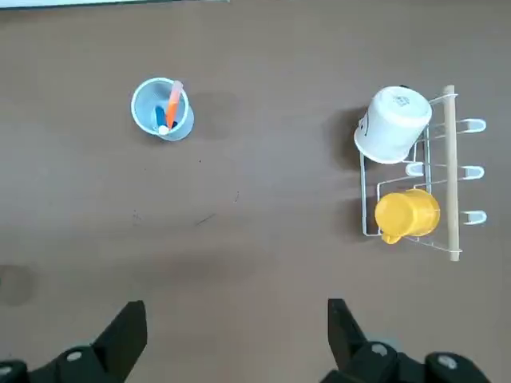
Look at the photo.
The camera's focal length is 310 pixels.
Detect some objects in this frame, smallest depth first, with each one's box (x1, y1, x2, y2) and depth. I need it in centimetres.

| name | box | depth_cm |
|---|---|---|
| yellow mug | [375, 189, 440, 244] | 43.8 |
| white mug | [355, 86, 432, 164] | 43.9 |
| blue marker | [155, 106, 170, 135] | 46.3 |
| orange marker | [165, 81, 183, 129] | 47.0 |
| light blue cup | [131, 77, 194, 141] | 51.1 |
| white mug rack | [360, 85, 487, 261] | 60.1 |

